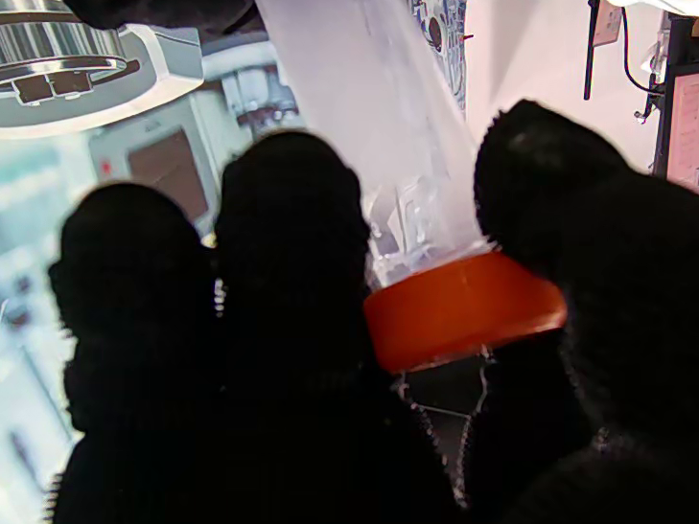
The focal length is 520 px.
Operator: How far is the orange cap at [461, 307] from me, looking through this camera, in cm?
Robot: The camera is 8.9 cm from the orange cap at [461, 307].
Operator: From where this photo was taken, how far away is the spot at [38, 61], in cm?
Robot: I'd estimate 68.2 cm.
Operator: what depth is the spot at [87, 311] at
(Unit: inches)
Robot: The camera is 3.3 in from the spot at [87, 311].
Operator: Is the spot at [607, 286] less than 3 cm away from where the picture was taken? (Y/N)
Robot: N
